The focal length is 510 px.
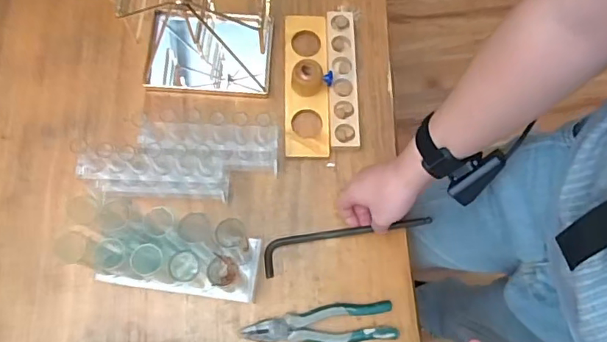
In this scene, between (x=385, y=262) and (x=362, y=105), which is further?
(x=362, y=105)

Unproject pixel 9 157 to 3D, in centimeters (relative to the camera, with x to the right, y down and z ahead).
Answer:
(-41.1, -1.9, 73.2)

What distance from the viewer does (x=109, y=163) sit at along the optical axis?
61.3cm

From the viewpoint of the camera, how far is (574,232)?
1.345 feet

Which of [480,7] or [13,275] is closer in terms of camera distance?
[13,275]

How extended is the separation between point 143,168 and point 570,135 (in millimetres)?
490

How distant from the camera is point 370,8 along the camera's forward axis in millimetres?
817

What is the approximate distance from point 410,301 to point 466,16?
51.55 inches

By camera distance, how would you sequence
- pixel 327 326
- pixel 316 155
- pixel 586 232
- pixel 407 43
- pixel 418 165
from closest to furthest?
pixel 586 232
pixel 418 165
pixel 327 326
pixel 316 155
pixel 407 43

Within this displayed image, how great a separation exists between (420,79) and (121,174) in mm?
1175

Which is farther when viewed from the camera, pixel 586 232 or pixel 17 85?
pixel 17 85

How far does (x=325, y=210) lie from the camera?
733 millimetres

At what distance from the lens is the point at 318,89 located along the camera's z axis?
0.751 meters

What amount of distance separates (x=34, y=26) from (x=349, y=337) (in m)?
0.681

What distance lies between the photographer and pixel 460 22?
1.692 m

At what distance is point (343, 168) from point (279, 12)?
26.7 centimetres

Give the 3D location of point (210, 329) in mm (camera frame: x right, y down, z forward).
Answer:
(-121, 205, 671)

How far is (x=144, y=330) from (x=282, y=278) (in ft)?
0.615

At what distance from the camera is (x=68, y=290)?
681mm

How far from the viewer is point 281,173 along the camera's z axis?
2.397ft

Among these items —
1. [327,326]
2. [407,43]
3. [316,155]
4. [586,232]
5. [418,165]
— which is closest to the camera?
[586,232]

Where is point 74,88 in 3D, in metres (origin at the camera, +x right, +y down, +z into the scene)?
(-0.337, -0.122, 0.763)

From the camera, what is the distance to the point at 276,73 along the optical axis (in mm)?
768
